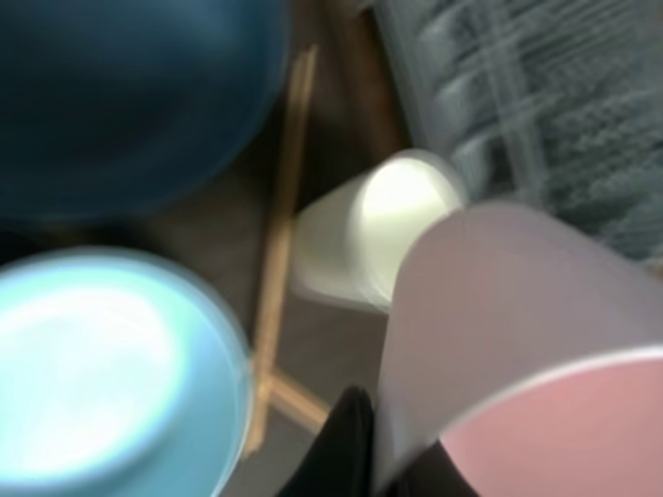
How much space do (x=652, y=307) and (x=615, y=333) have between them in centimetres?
1.2

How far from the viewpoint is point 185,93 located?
0.237 m

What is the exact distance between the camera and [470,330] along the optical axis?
0.250 feet

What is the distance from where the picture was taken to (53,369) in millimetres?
196

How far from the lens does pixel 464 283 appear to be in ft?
0.299

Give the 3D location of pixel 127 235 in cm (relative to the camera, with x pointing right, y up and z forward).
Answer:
(-9.8, 0.6, 22.5)

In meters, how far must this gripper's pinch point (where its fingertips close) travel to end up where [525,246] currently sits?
0.049

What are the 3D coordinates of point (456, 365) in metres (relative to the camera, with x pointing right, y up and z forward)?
(0.020, -0.019, 0.070)

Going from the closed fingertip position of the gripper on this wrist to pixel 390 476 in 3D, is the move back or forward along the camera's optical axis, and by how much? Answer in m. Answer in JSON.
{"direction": "back", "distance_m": 0.037}

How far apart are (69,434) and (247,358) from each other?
0.087 meters

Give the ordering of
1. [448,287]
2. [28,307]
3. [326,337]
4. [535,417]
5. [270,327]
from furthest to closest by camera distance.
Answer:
1. [326,337]
2. [270,327]
3. [28,307]
4. [535,417]
5. [448,287]

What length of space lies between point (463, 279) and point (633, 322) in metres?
0.035

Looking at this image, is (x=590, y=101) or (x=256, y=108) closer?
(x=256, y=108)

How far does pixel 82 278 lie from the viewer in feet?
0.589

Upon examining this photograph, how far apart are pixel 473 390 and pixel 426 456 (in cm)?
1.1

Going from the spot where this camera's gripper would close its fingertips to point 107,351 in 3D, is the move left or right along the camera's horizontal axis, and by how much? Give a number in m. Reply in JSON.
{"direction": "left", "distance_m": 0.106}

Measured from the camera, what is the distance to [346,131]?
0.307 meters

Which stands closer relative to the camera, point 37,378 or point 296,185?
point 37,378

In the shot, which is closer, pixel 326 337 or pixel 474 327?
pixel 474 327

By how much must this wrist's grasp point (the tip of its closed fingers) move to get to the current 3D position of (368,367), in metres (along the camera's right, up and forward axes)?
(0.018, -0.047, 0.206)

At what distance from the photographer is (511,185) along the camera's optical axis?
26.6cm

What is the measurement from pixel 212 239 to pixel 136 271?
7.0 cm

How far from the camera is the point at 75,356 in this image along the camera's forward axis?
20.1cm

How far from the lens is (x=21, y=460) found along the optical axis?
0.621 ft

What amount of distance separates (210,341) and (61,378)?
0.063 metres

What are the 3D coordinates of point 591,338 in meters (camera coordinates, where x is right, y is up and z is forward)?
(0.037, -0.013, 0.060)

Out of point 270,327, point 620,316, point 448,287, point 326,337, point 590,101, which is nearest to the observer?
point 620,316
